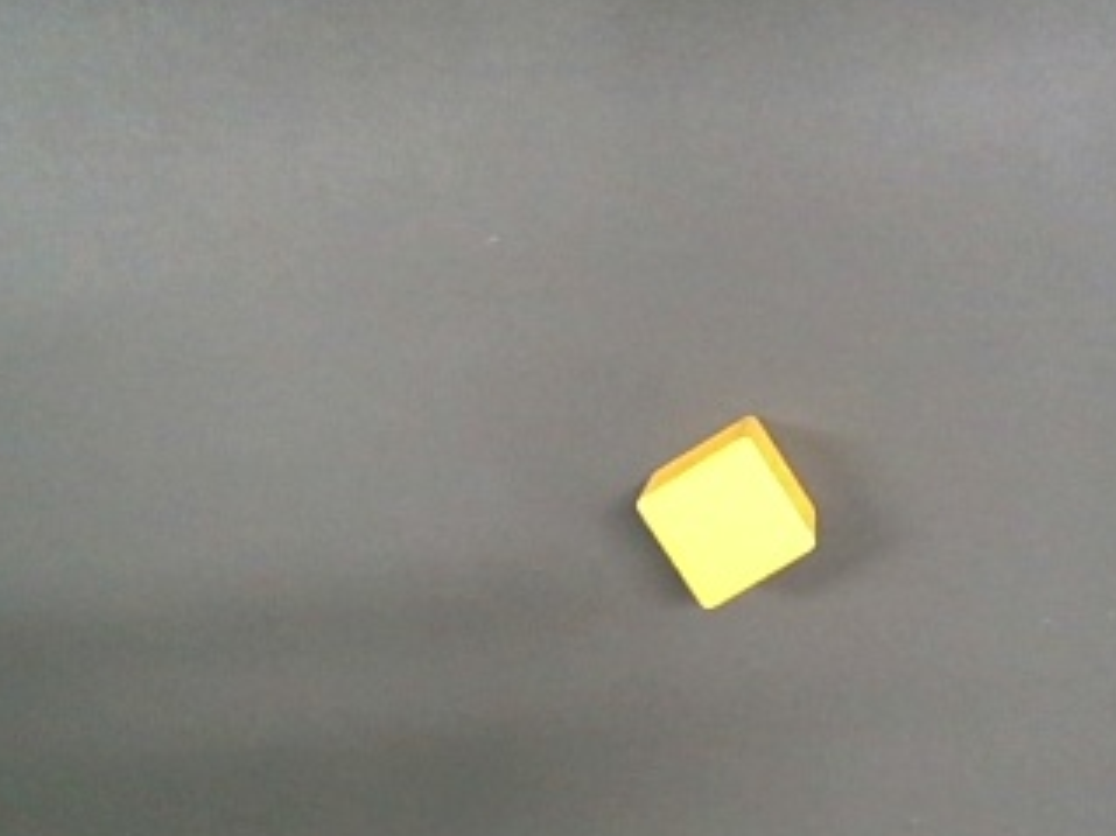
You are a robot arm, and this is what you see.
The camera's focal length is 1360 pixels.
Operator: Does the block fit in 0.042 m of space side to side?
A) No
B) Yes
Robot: A
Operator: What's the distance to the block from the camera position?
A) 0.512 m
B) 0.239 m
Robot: A
